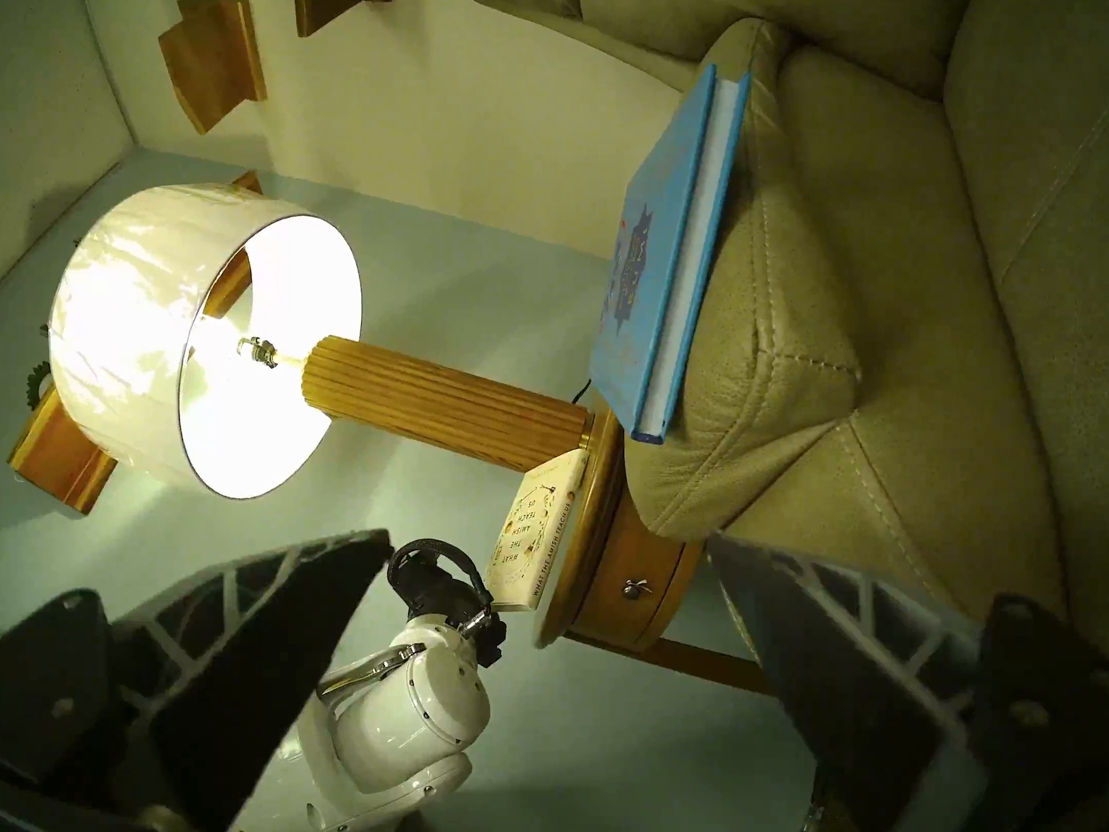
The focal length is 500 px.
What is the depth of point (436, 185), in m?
1.42
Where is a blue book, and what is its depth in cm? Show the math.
Location: (662, 262)
Endpoints: (624, 429), (706, 66)
Apparent span = √((706 - 624)² + (429 - 66)²) = 372 px
Physical span ≈ 15.9 cm
Depth = focal length · physical span / apparent span = 500 · 15.9 / 372 = 21.4 cm
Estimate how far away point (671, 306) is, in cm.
20.9
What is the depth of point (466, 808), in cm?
76.8
